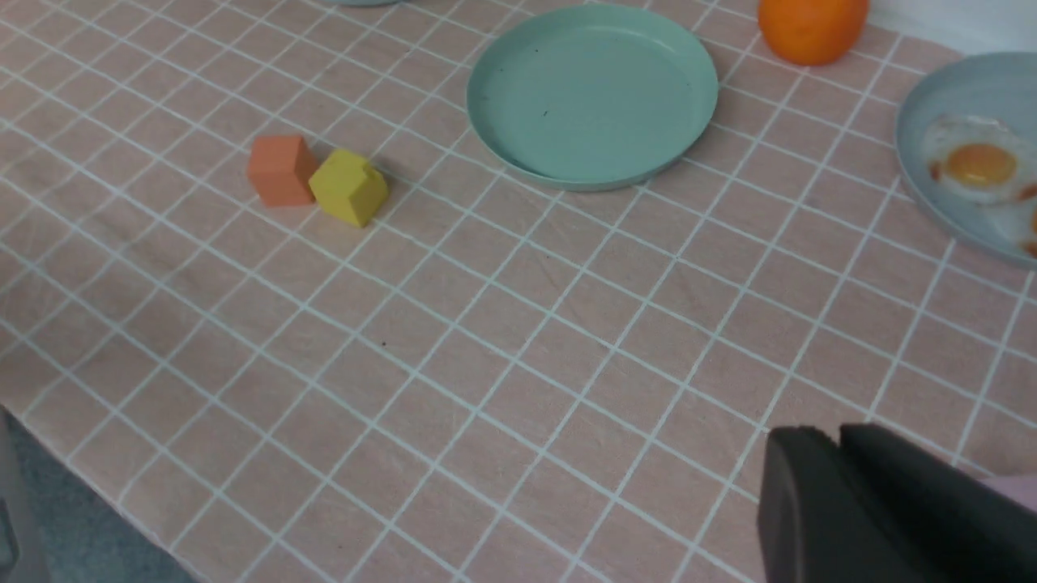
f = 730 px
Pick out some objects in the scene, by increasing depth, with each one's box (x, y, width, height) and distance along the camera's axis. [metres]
fried egg: [921, 114, 116, 91], 0.496 m
yellow block: [309, 149, 79, 79], 0.504 m
orange block: [247, 135, 72, 71], 0.514 m
gray plate: [896, 53, 141, 217], 0.541 m
green plate: [467, 4, 252, 187], 0.575 m

